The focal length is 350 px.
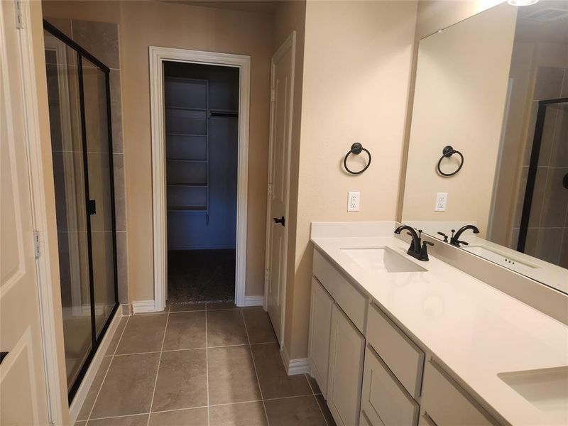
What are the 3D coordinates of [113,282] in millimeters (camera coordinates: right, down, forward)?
(-1381, 568, 2871)

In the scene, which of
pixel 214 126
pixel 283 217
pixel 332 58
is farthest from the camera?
pixel 214 126

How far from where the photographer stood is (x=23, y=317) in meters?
1.25

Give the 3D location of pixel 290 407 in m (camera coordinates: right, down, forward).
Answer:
(0.03, 1.12, 2.03)

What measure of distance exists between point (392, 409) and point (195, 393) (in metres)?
1.32

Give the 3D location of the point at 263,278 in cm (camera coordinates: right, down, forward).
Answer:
(-19, 60, 325)

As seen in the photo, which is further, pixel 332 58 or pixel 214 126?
pixel 214 126

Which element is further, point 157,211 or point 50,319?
point 157,211

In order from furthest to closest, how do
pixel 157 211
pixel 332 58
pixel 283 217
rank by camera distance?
1. pixel 157 211
2. pixel 283 217
3. pixel 332 58

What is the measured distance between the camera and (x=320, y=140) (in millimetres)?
2062

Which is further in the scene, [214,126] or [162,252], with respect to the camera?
[214,126]

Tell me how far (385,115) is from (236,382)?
6.20ft

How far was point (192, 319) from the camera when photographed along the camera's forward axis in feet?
9.81

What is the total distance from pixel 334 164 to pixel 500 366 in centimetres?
138

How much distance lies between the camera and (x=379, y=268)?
2061mm

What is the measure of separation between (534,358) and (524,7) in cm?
133

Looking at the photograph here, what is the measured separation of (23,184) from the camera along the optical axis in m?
1.26

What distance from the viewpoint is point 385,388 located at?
51.4 inches

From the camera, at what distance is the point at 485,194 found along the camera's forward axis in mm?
1627

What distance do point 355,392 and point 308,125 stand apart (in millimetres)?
1397

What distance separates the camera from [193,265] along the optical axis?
168 inches

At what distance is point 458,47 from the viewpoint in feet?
5.88

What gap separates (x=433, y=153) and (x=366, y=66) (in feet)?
2.07
